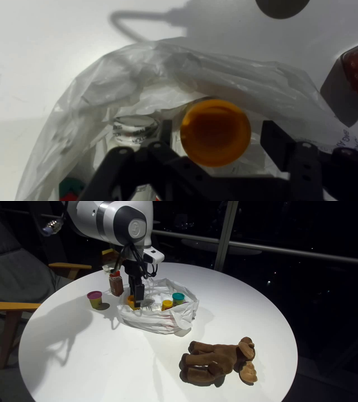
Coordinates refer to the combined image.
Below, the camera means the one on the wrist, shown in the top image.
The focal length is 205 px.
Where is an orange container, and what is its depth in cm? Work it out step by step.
Pixel: (215, 133)
Endpoints: (180, 138), (250, 127)
Size in the image = √((250 - 180)² + (138 - 127)²) = 71 px
True size ≈ 5.0 cm
Depth = focal length · true size / size in the image = 205 · 5.0 / 71 = 14.4 cm
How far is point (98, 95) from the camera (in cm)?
12.8
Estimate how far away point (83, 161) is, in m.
0.199
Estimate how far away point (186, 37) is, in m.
0.183
